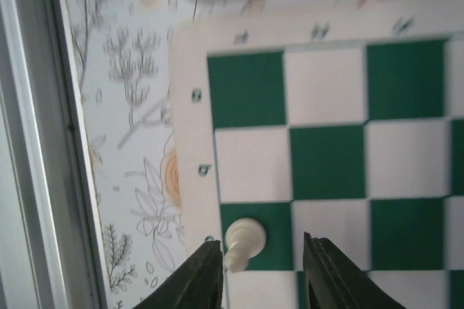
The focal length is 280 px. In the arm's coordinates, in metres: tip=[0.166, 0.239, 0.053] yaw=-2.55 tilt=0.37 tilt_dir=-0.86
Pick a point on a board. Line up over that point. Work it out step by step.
Board: at (355, 140)
Spot straight below the gripper: (274, 216)
Error right in the picture ≈ 0.039 m
Error up in the picture ≈ 0.039 m
Picture right, in the arm's axes = (cos(yaw), sin(yaw)) = (cos(-2.55), sin(-2.55)) = (-0.830, -0.558)
Picture up, in the arm's axes = (-sin(yaw), cos(yaw)) = (0.558, -0.830)
Move = error right × picture right + error up × picture up = 0.039 × (-0.830, -0.558) + 0.039 × (0.558, -0.830) = (-0.011, -0.054) m
Goal = tip + move = (0.166, 0.239) + (-0.011, -0.054) = (0.155, 0.185) m
Length of the move = √((-0.011)² + (-0.054)²) = 0.055 m
Lined up to begin with (within 0.02 m)? 0.055 ≥ 0.02, so no
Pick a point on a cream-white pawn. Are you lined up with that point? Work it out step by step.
Cream-white pawn: at (245, 233)
Spot straight below the gripper: (274, 216)
Error right in the picture ≈ -0.014 m
Error up in the picture ≈ -0.006 m
Picture right, in the arm's axes = (cos(yaw), sin(yaw)) = (cos(-2.55), sin(-2.55)) = (-0.830, -0.558)
Picture up, in the arm's axes = (-sin(yaw), cos(yaw)) = (0.558, -0.830)
Move = error right × picture right + error up × picture up = -0.014 × (-0.830, -0.558) + (-0.006) × (0.558, -0.830) = (0.008, 0.013) m
Goal = tip + move = (0.166, 0.239) + (0.008, 0.013) = (0.174, 0.252) m
Length of the move = √(0.008² + 0.013²) = 0.015 m
Lined up (within 0.02 m)? 0.015 < 0.02, so yes
